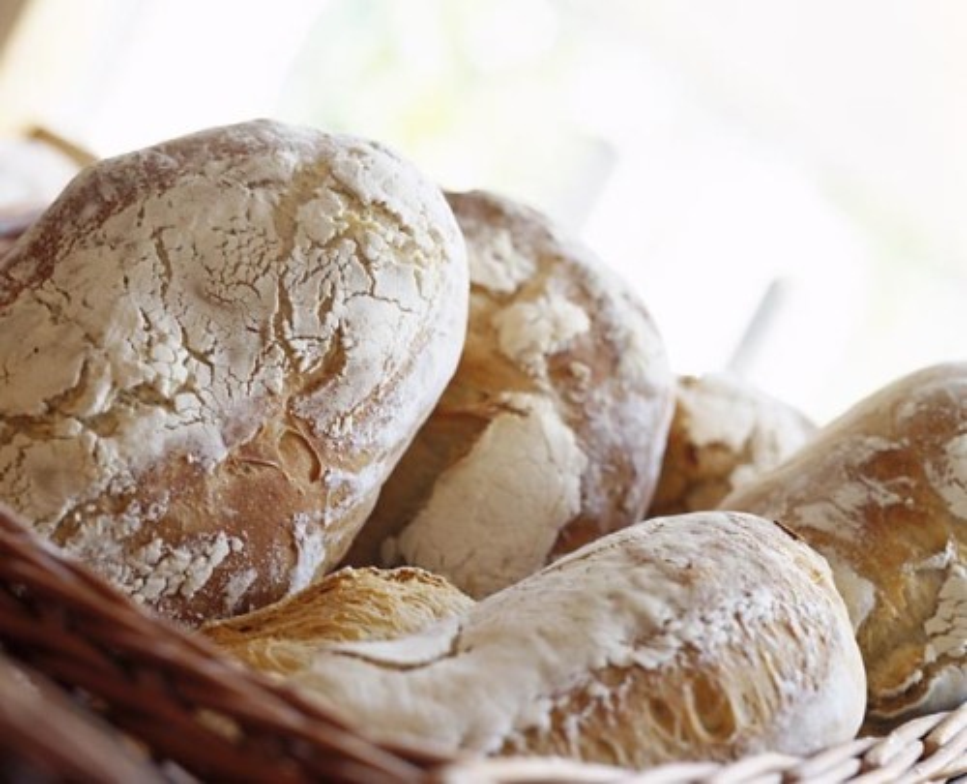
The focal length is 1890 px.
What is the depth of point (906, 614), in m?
0.758
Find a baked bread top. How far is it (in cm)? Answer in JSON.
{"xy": [528, 413], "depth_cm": 83.7}
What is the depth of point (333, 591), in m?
0.688
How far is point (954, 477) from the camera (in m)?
0.776
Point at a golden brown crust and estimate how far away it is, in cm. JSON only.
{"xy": [623, 655], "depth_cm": 60.1}
